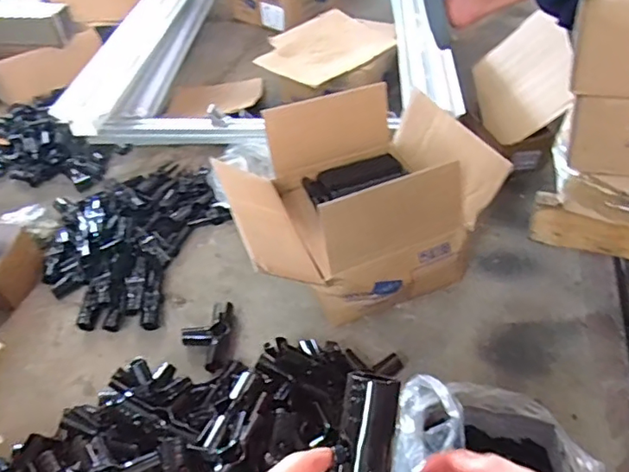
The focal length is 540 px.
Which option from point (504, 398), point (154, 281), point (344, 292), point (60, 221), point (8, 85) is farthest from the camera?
point (8, 85)

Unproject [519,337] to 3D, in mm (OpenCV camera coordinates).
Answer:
(363, 180, 941)

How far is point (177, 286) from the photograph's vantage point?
110.8 cm

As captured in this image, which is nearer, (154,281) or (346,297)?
(346,297)

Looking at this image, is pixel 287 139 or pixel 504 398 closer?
pixel 504 398

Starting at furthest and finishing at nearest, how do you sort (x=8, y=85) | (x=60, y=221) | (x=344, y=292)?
1. (x=8, y=85)
2. (x=60, y=221)
3. (x=344, y=292)

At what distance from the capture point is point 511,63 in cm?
144.3

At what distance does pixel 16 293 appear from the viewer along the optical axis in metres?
1.102

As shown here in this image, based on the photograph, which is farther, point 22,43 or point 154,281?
point 22,43

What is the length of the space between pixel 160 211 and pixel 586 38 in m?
0.885

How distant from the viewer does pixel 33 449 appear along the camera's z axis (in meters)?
0.804

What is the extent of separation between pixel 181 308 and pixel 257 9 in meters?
1.389

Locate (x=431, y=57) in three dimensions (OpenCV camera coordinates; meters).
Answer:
(0.302, -0.459, 1.382)

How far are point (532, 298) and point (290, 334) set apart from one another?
19.28 inches

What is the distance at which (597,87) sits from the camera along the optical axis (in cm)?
78.1

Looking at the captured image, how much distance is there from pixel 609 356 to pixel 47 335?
1009 mm

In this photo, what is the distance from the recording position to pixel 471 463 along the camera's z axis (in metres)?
0.363

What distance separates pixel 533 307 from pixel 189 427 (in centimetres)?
67.7

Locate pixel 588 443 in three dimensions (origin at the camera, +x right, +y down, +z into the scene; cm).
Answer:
(42.4, 32.0, 81.3)

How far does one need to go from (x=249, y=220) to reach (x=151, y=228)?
346mm

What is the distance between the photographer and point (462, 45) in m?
1.882

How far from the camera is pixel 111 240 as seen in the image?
3.698 ft

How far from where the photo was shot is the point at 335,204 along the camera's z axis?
0.908 m
